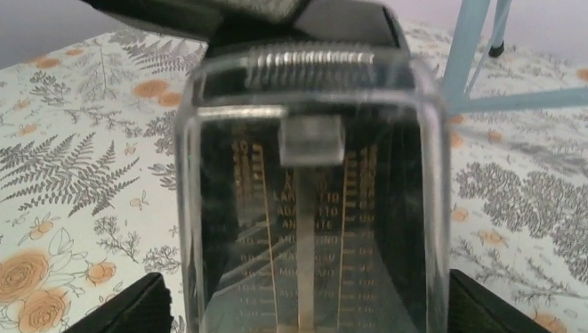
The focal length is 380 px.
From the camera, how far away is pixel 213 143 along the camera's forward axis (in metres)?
0.065

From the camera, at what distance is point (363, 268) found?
78 millimetres

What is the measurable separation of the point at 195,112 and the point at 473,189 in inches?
11.76

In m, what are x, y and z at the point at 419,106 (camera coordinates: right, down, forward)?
(0.020, -0.010, 0.061)

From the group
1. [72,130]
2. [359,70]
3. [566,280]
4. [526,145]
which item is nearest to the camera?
[359,70]

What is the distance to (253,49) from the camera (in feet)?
0.210

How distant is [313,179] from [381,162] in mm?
12

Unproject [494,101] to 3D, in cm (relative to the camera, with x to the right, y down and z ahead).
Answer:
(14.3, -4.7, 26.9)

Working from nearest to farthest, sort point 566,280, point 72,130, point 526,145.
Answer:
point 566,280 < point 526,145 < point 72,130

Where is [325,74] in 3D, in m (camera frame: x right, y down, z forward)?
(0.005, -0.015, 0.061)

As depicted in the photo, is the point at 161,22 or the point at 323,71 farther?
the point at 161,22

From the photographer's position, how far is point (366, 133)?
0.063m

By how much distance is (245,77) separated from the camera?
0.063m

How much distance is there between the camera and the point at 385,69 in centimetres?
6.1

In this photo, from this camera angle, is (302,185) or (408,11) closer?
(302,185)

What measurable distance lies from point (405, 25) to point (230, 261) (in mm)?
577

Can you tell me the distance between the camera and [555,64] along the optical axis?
469 millimetres

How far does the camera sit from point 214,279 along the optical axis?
0.080 meters

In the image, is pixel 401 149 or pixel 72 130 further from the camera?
pixel 72 130

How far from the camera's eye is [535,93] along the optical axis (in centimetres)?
24.0

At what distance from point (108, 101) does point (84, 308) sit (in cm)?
25.9

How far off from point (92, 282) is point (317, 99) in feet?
0.842

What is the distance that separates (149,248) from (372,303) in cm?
23.2
